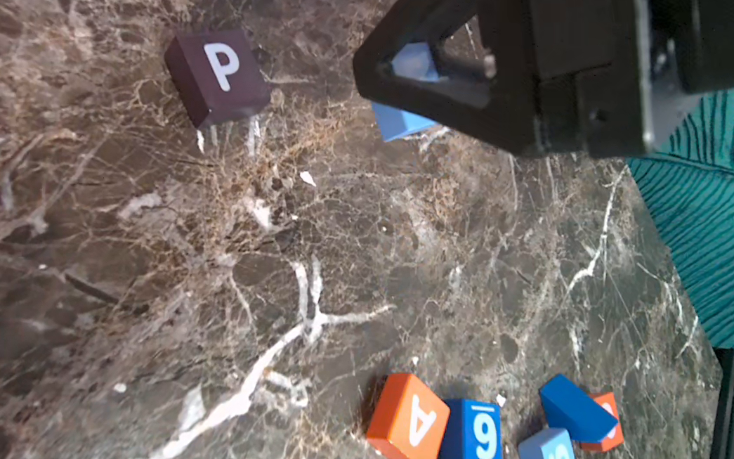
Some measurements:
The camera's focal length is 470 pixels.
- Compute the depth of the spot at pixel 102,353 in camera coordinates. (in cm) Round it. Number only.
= 14
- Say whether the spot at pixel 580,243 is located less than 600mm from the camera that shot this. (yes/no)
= yes
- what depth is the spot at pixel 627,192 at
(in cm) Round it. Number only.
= 45
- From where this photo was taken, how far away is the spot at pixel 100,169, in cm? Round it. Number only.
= 16
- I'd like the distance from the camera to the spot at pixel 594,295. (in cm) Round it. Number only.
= 36
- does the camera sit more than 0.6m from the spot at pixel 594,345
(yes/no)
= no
